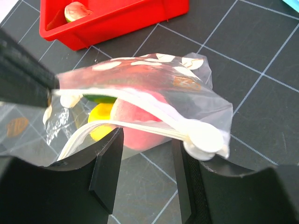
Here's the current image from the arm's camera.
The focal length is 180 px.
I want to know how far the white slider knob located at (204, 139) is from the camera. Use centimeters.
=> About 8.2 cm
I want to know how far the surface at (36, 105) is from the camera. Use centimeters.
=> About 8.8 cm
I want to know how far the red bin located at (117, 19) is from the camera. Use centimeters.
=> About 32.2 cm
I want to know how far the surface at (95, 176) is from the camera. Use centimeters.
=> About 7.6 cm
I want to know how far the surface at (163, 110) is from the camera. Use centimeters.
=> About 9.1 cm
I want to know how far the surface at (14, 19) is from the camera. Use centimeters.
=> About 49.9 cm
